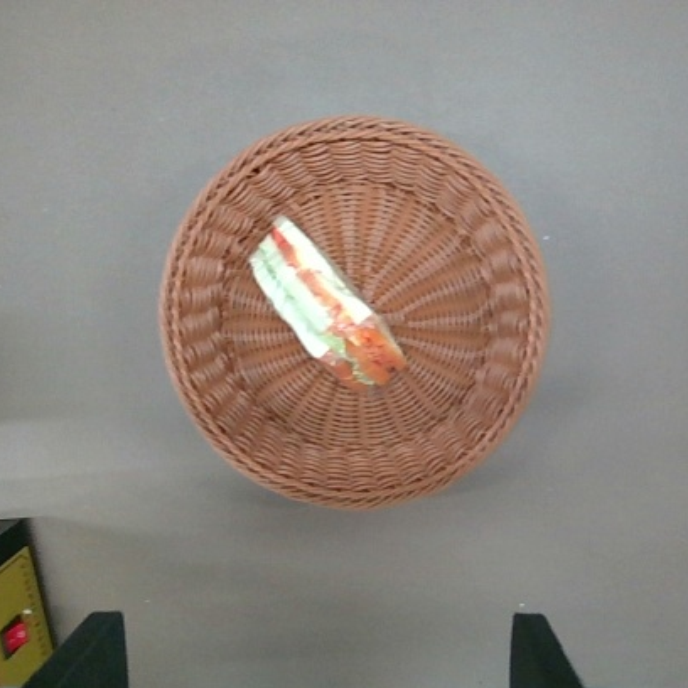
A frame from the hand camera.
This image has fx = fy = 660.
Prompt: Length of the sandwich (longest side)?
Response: 14.4 centimetres

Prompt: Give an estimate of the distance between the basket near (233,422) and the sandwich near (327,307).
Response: 13.8 centimetres

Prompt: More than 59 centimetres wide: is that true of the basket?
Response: no

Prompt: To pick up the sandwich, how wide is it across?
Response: 4.8 centimetres

